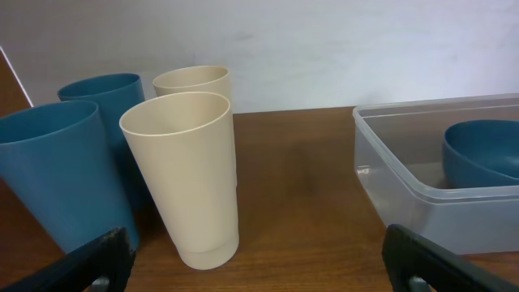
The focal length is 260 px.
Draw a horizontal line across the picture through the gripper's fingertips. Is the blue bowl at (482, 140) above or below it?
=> Above.
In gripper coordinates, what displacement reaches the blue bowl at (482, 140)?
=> Right: 30.8 cm, then down: 7.9 cm, then forward: 25.9 cm.
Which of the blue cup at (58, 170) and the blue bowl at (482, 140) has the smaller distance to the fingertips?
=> The blue cup.
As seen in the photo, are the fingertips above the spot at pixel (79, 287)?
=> Yes.
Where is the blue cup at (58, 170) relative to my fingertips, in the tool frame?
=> Left: 16.2 cm, then down: 3.8 cm, then forward: 10.9 cm.
